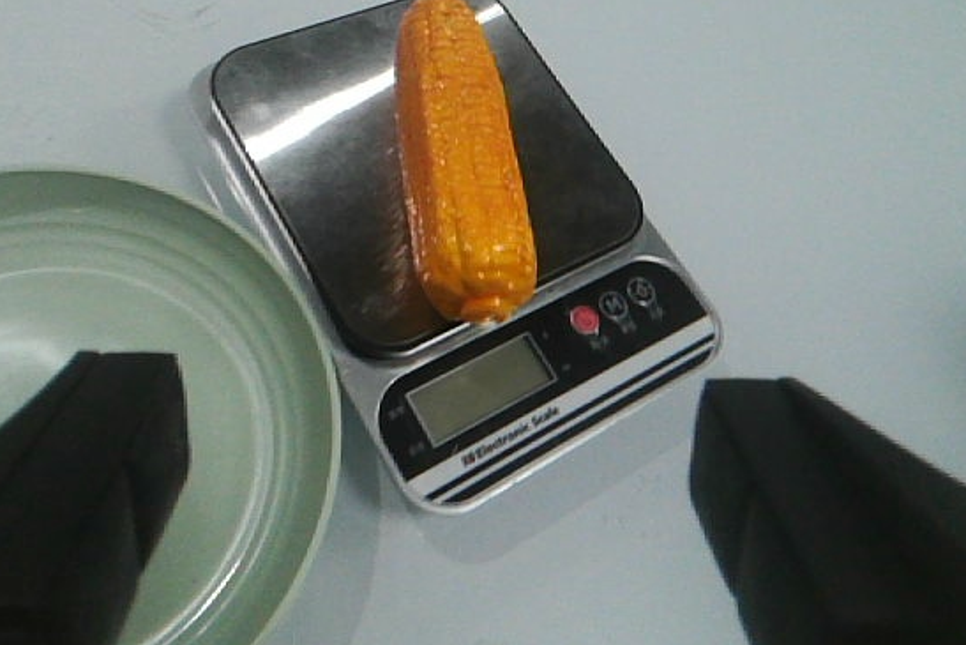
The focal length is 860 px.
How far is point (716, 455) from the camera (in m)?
0.10
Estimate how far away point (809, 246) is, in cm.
40.5
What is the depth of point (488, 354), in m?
0.32
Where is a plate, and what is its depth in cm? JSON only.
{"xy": [13, 269], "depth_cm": 31.4}
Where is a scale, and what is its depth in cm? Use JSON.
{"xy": [468, 407], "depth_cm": 30.8}
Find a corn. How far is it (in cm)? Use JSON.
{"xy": [465, 193], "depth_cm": 28.6}
